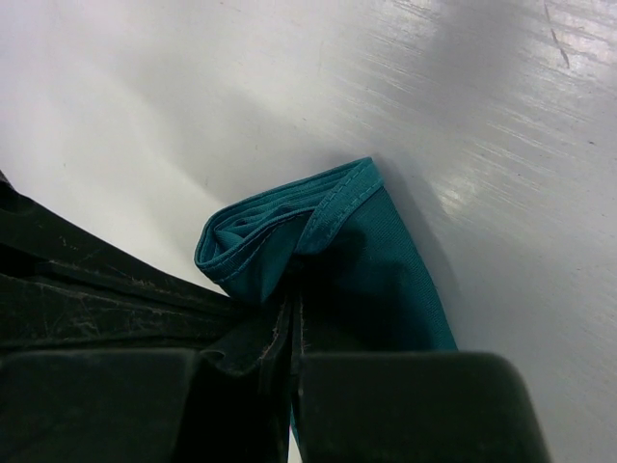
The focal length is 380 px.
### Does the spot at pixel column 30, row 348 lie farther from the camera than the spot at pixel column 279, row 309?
No.

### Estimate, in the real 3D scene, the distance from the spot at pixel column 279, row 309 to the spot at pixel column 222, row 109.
9.7 cm.

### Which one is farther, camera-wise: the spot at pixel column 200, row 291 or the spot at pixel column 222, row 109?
The spot at pixel column 222, row 109.

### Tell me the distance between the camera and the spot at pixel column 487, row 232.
10.3 cm.

